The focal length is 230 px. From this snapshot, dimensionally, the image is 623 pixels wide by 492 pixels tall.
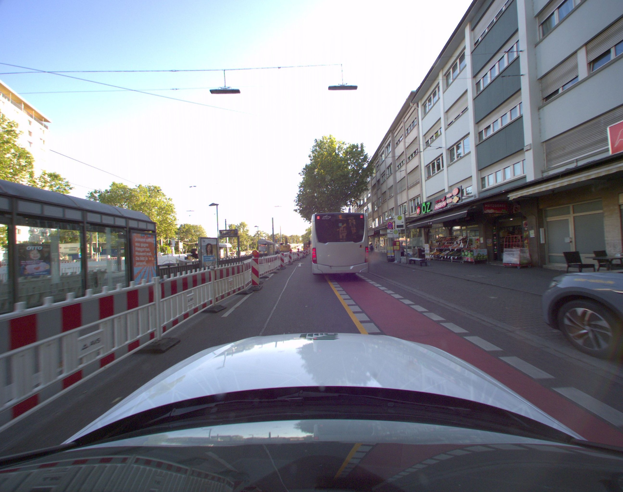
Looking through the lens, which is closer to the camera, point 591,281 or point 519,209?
point 591,281

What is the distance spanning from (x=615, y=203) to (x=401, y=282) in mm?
7398

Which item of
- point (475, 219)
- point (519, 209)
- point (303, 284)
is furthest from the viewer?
point (475, 219)

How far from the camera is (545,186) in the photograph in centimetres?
798

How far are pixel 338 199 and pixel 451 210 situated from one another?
68.4 feet

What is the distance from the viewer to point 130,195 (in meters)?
48.8

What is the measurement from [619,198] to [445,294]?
6908 mm

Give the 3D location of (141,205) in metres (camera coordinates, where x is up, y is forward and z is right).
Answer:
(7.75, 47.16, -35.34)

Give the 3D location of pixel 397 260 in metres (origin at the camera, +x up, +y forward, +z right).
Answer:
(-1.23, 18.57, 6.51)

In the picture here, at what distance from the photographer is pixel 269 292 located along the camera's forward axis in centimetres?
818

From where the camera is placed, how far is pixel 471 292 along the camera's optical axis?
703cm

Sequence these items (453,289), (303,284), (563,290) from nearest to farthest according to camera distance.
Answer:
(563,290), (453,289), (303,284)

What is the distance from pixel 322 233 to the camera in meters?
9.98

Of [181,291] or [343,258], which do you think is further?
[343,258]

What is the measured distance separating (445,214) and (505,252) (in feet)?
12.2

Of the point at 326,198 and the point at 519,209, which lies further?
the point at 326,198

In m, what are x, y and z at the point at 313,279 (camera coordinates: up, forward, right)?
(-1.62, 10.86, -0.10)

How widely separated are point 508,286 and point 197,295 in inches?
350

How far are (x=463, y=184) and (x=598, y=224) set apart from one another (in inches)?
330

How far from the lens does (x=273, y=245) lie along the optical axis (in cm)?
4574

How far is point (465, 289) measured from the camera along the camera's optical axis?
7.51 m

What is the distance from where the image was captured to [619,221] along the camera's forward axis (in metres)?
7.81

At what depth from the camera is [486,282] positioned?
320 inches
